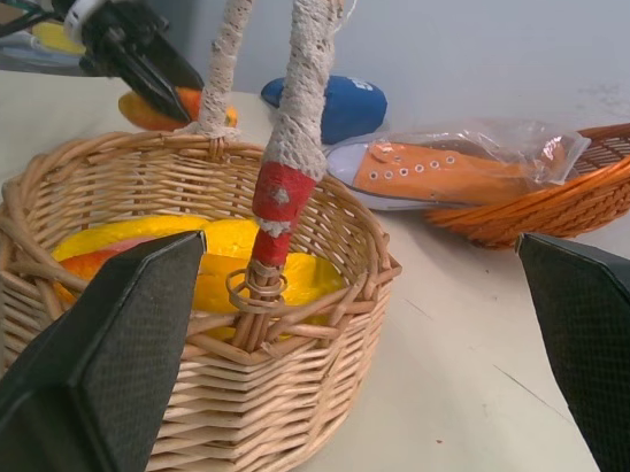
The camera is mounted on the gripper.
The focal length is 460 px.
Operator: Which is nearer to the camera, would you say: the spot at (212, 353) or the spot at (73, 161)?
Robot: The spot at (212, 353)
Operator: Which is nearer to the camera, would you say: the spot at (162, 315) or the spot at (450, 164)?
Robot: The spot at (162, 315)
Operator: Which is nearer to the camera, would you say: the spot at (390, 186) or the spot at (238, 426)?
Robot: The spot at (238, 426)
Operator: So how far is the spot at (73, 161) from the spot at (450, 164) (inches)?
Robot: 15.8 in
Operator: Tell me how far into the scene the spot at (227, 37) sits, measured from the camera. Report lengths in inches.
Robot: 10.7 in
